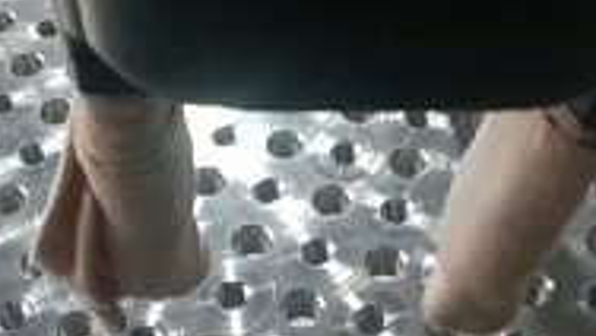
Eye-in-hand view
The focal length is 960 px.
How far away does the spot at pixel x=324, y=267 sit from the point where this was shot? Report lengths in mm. 196 millimetres
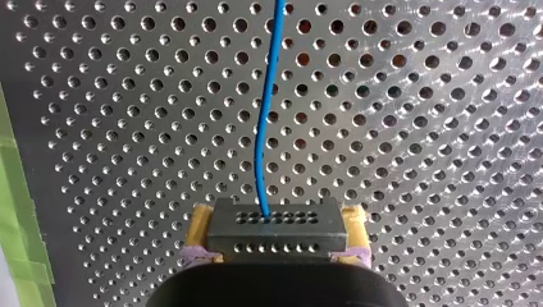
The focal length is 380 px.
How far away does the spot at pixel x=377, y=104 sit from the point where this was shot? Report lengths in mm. 261 millimetres
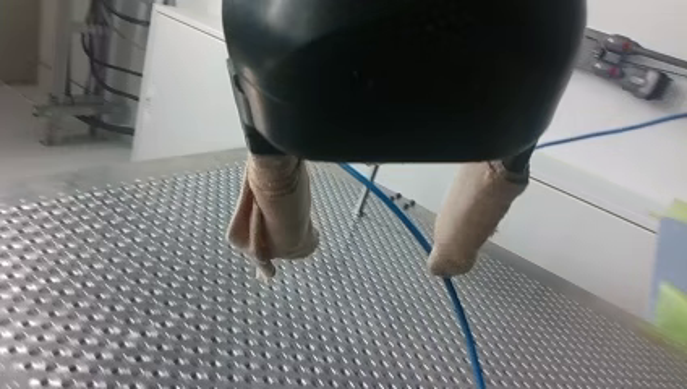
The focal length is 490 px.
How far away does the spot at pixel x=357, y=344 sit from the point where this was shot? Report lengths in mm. 478 millimetres
